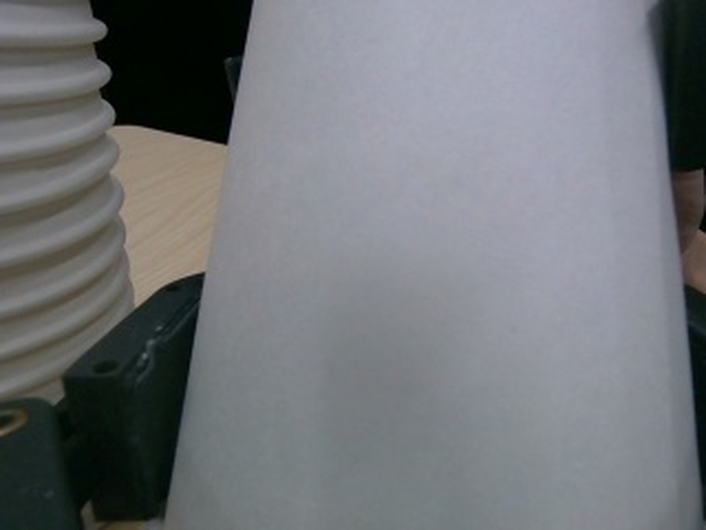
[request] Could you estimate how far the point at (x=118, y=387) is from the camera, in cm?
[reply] 6.5 cm.
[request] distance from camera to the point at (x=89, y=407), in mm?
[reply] 66 mm.
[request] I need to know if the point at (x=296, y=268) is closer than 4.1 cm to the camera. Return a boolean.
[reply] false
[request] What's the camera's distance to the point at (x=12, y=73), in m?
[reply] Maybe 0.105 m.
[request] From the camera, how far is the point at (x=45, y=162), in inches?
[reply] Somewhere near 4.7 in.
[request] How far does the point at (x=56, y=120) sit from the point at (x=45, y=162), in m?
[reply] About 0.011 m, straight-line.
